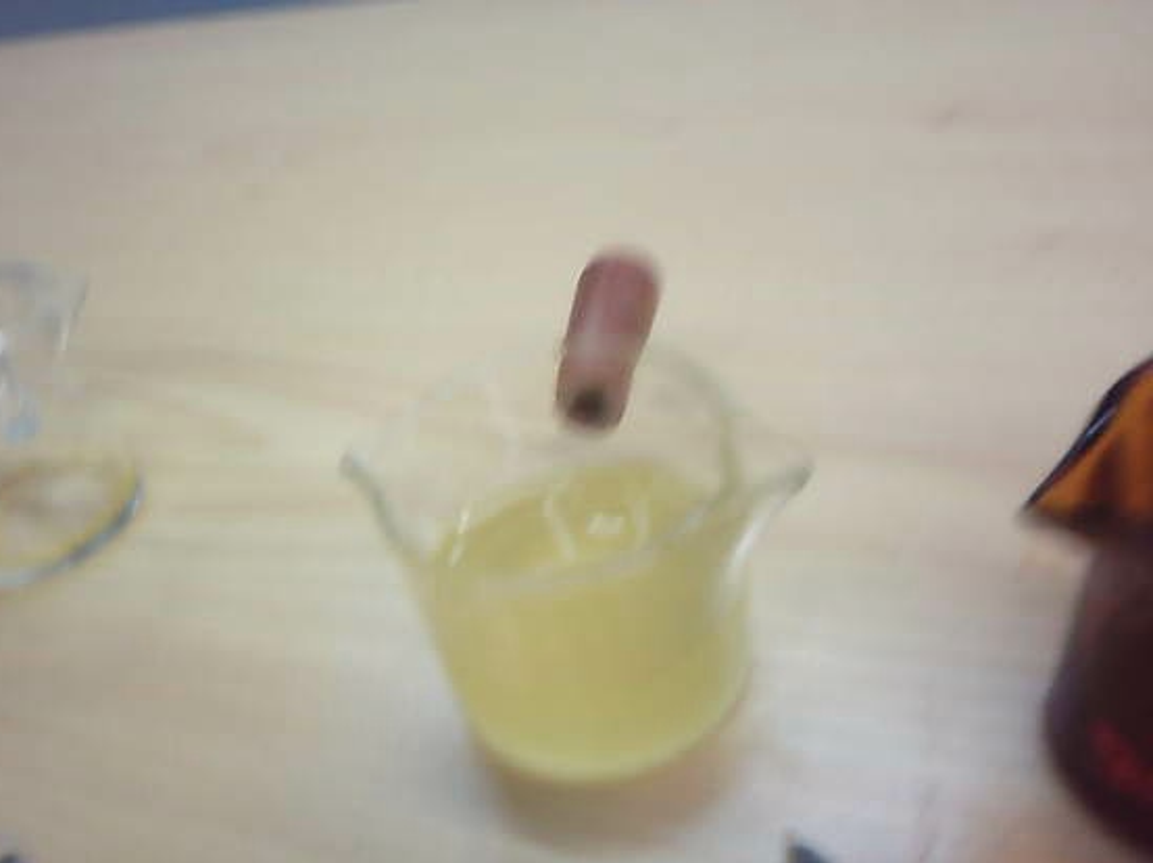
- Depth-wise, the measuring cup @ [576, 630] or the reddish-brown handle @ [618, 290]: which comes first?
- It looks like the measuring cup is nearer.
